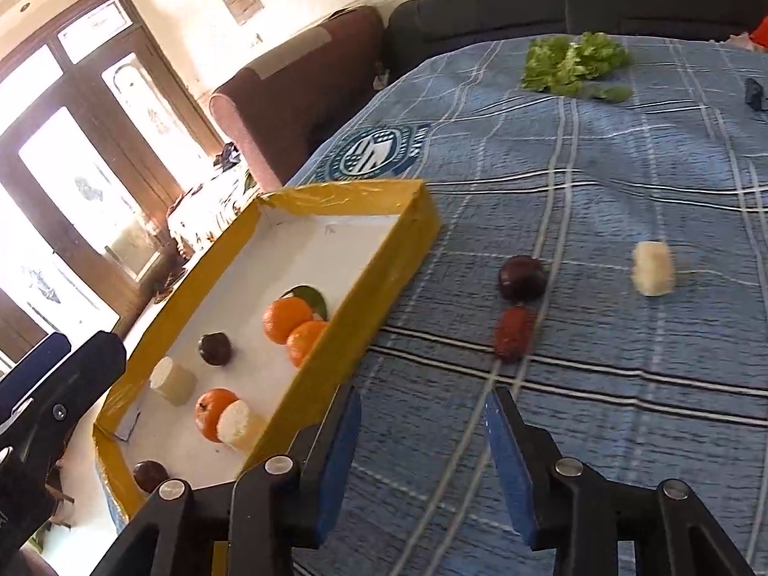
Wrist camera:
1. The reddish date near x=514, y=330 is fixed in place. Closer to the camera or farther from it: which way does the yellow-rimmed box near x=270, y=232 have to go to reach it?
closer
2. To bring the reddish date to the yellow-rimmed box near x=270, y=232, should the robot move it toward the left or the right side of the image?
left
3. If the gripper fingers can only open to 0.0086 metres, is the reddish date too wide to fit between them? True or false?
true
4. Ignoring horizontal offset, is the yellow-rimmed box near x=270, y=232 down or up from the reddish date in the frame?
up
